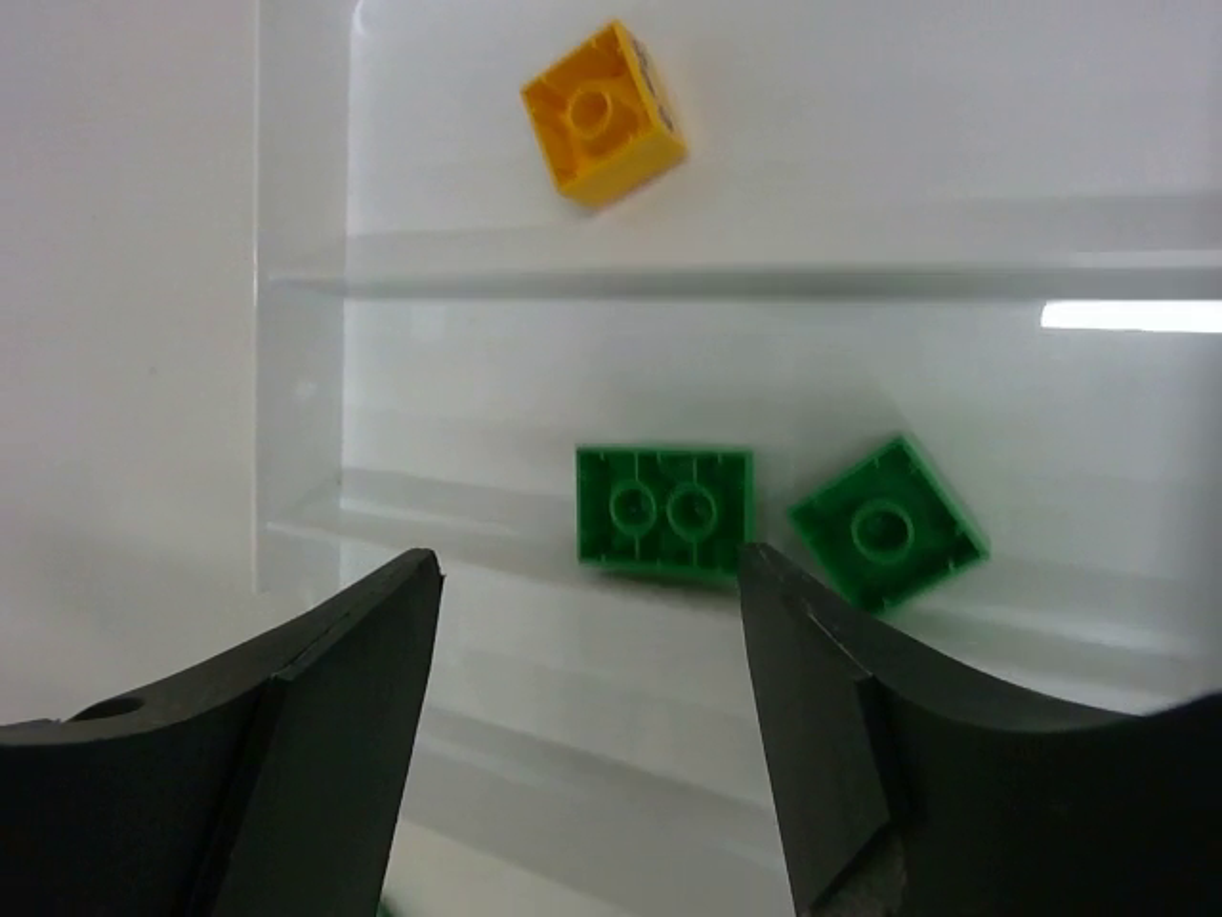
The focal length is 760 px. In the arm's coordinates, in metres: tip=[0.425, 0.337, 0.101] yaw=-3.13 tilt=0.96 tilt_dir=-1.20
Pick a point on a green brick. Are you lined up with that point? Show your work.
Green brick: pixel (884, 530)
Spot straight below the gripper: (675, 539)
Gap right in the picture ~ 0.051 m
Gap up in the picture ~ 0.003 m
Picture right, in the arm's axes = (cos(yaw), sin(yaw)) = (cos(-3.13), sin(-3.13)) = (-1.000, -0.012)
Picture up, in the arm's axes = (-sin(yaw), cos(yaw)) = (0.012, -1.000)
Move = gap right * picture right + gap up * picture up = 0.051 * (-1.000, -0.012) + 0.003 * (0.012, -1.000) = (-0.051, -0.004) m
New position = tip + move = (0.425, 0.337) + (-0.051, -0.004) = (0.374, 0.333) m
Distance to move = sqrt((-0.051)**2 + (-0.004)**2) = 0.051 m
Lined up (within 0.02 m)? 0.051 >= 0.02, so no
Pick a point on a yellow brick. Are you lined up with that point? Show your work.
Yellow brick: pixel (600, 109)
Spot straight below the gripper: (675, 539)
Gap right in the picture ~ -0.017 m
Gap up in the picture ~ 0.109 m
Picture right, in the arm's axes = (cos(yaw), sin(yaw)) = (cos(-3.13), sin(-3.13)) = (-1.000, -0.012)
Picture up, in the arm's axes = (-sin(yaw), cos(yaw)) = (0.012, -1.000)
Move = gap right * picture right + gap up * picture up = -0.017 * (-1.000, -0.012) + 0.109 * (0.012, -1.000) = (0.018, -0.109) m
New position = tip + move = (0.425, 0.337) + (0.018, -0.109) = (0.443, 0.228) m
Distance to move = sqrt(0.018**2 + (-0.109)**2) = 0.110 m
Lined up (within 0.02 m)? 0.110 >= 0.02, so no
